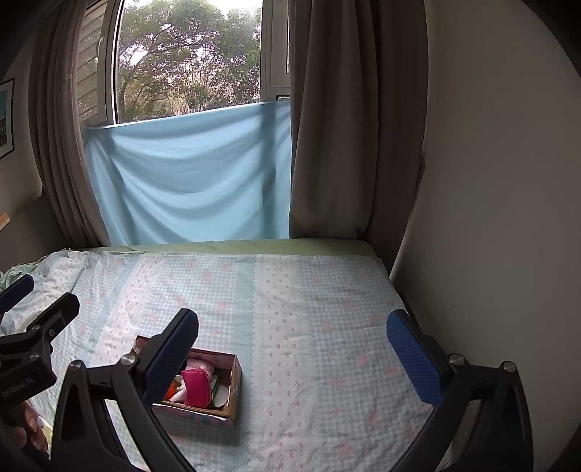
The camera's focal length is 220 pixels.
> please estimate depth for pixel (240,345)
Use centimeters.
62.3 cm.
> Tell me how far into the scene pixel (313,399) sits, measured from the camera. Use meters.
0.491 m.
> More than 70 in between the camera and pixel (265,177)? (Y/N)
N.
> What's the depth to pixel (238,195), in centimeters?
114.0 cm.
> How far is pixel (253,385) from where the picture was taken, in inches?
20.7 in.
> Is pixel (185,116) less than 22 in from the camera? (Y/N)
N.
